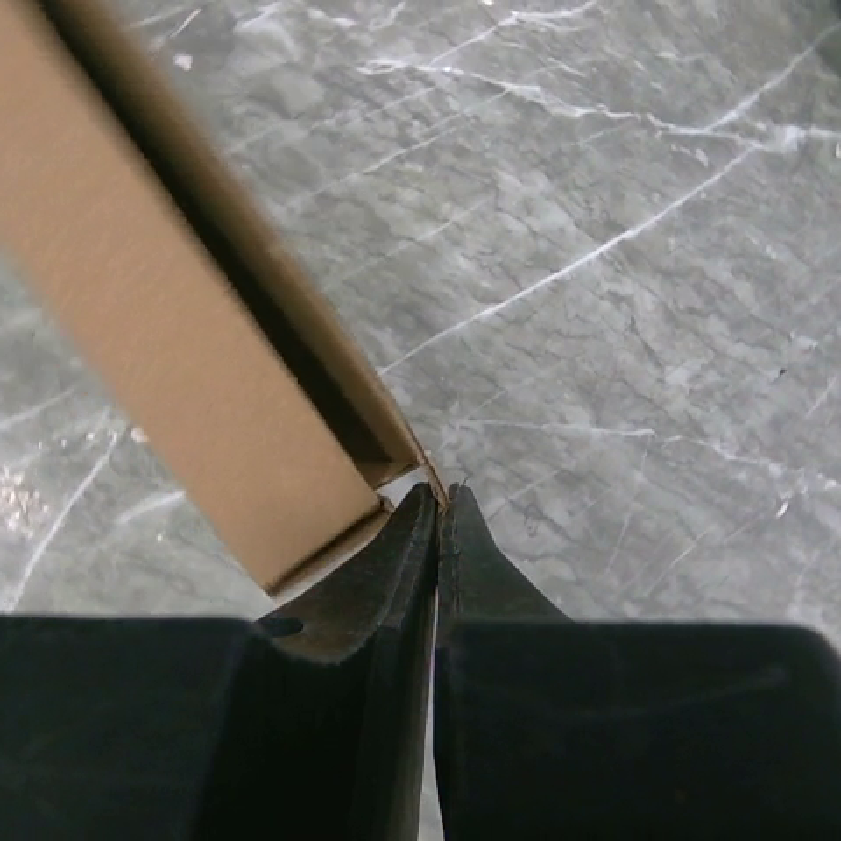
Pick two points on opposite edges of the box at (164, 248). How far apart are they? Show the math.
Physical span: about 4.7 cm
Edges: (63, 327), (241, 190)
Apparent span = sqrt((241 - 63)^2 + (327 - 190)^2) = 225 px
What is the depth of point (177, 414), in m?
0.135
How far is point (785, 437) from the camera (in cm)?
34.0
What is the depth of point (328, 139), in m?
0.275
